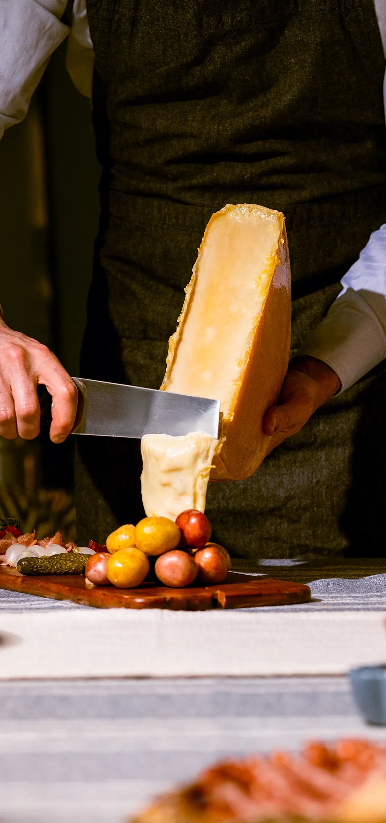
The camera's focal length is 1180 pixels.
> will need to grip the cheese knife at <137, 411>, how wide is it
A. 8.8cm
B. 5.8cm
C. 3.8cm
B
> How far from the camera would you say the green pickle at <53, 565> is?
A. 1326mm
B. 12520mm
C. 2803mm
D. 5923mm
A
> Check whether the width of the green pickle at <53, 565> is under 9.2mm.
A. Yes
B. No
B
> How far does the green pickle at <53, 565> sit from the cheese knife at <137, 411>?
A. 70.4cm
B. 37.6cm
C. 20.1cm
C
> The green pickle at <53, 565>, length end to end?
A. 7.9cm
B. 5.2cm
A
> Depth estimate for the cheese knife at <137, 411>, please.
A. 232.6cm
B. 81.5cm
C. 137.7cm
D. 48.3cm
C
